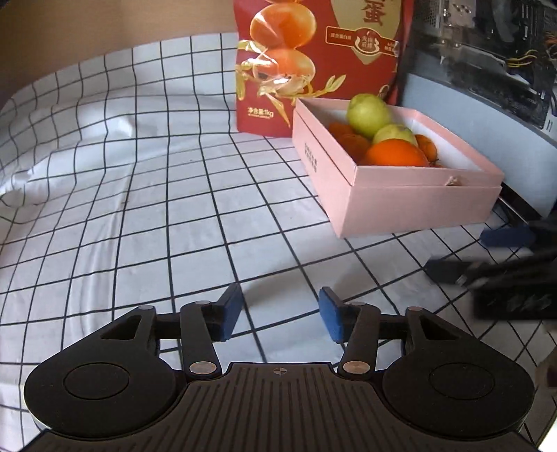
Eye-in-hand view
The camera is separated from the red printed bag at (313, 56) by 28.8cm.
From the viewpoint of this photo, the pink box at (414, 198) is 19.7cm away.
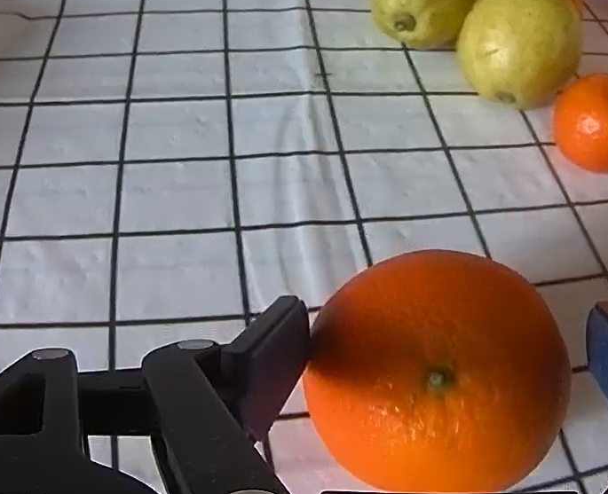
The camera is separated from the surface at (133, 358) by 21.7cm.
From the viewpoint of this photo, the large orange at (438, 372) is 12.2cm away.
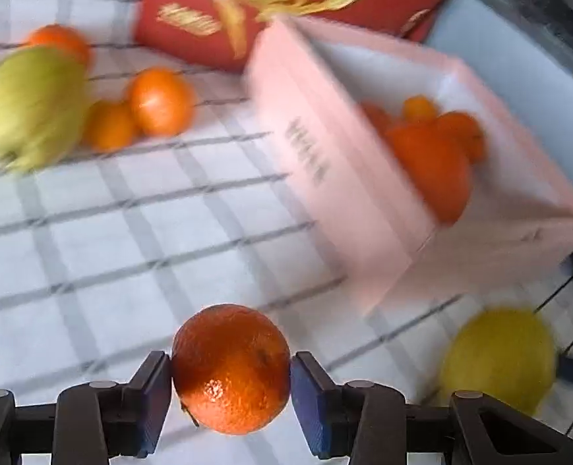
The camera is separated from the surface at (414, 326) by 26.6cm.
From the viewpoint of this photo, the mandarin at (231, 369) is 12.7cm away.
